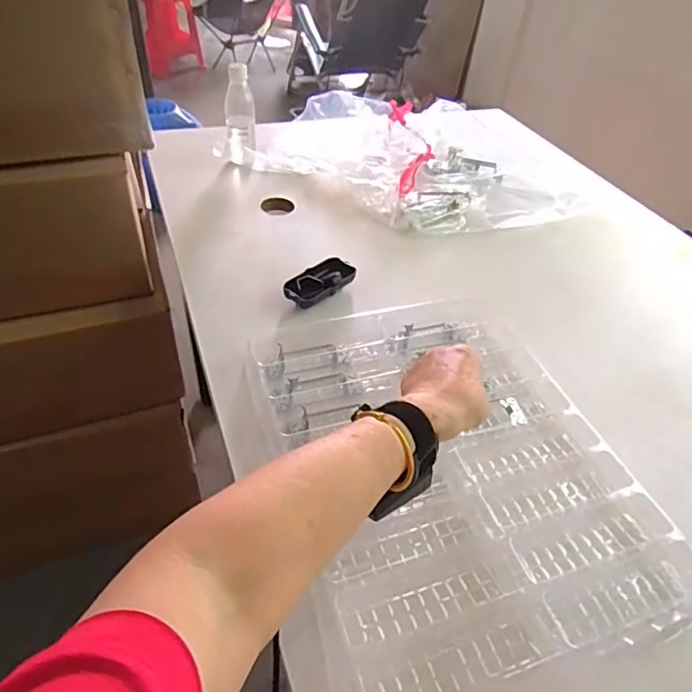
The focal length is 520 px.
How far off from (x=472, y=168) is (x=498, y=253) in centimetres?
23.9

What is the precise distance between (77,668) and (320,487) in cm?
15.6

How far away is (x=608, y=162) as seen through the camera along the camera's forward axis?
72.67 inches

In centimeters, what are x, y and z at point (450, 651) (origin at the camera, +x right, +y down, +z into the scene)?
(8.5, 24.9, 42.0)

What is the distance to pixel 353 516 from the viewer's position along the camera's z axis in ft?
1.16

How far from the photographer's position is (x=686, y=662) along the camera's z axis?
422 millimetres

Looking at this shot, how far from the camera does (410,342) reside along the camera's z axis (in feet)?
2.18

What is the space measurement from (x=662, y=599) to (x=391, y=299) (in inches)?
18.37

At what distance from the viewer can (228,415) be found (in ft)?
1.91

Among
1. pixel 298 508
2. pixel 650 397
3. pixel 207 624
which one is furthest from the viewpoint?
pixel 650 397

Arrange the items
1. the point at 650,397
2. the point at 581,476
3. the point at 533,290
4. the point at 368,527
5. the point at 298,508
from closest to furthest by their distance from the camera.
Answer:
the point at 298,508 < the point at 368,527 < the point at 581,476 < the point at 650,397 < the point at 533,290

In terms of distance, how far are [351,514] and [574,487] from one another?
0.30m

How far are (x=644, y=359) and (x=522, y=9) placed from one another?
202.5cm

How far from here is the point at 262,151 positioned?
0.99 metres

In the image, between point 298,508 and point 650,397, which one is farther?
point 650,397

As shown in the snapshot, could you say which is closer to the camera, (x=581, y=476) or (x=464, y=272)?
(x=581, y=476)

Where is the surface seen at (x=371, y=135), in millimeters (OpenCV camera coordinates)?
(52, -426, 1044)

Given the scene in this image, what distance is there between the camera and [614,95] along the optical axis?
1.75m

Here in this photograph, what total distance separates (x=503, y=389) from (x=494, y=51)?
2238mm

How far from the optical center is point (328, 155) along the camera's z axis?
1.03 m

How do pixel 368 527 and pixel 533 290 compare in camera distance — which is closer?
pixel 368 527

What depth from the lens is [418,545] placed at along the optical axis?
0.48m

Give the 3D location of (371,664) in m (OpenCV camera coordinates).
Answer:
(0.020, 0.253, 0.410)
